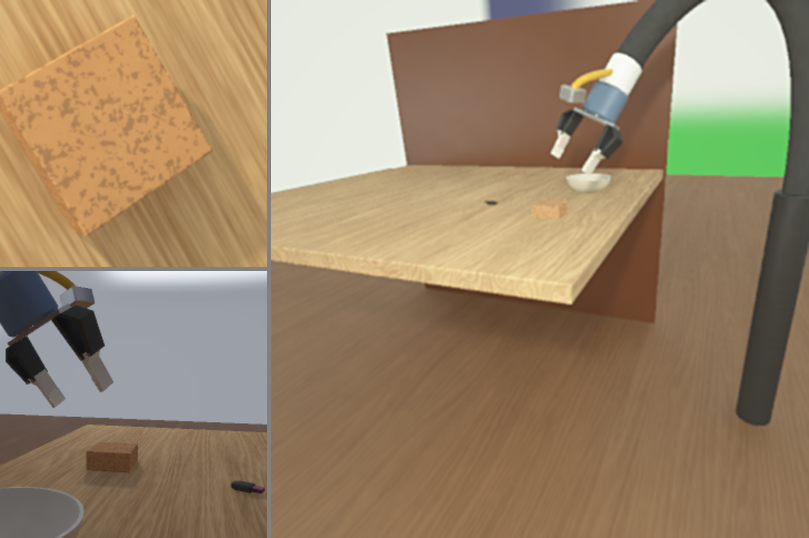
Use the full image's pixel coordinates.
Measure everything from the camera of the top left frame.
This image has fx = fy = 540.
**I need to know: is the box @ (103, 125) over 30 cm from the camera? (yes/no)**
No.

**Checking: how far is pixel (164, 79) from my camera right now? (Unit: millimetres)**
216 mm.

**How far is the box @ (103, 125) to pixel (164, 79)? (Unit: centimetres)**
3.2 cm.

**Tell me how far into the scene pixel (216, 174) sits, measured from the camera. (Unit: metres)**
0.250 m.

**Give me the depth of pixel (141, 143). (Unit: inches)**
8.3 in.

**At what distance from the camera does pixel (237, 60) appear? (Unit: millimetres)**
257 mm.

